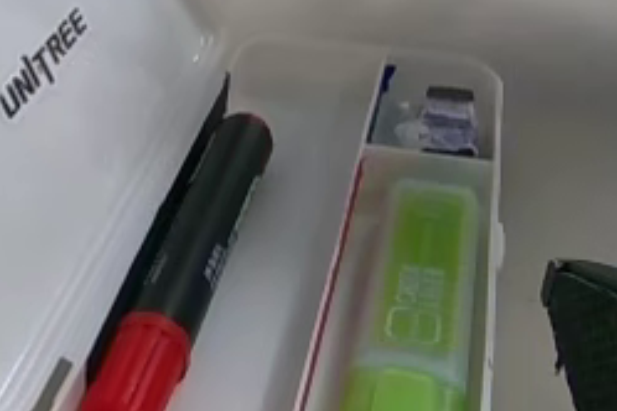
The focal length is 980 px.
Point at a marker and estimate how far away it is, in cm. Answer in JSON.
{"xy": [122, 407], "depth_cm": 19.9}
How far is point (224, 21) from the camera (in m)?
0.326
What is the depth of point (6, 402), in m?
0.192
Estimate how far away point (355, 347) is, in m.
0.218
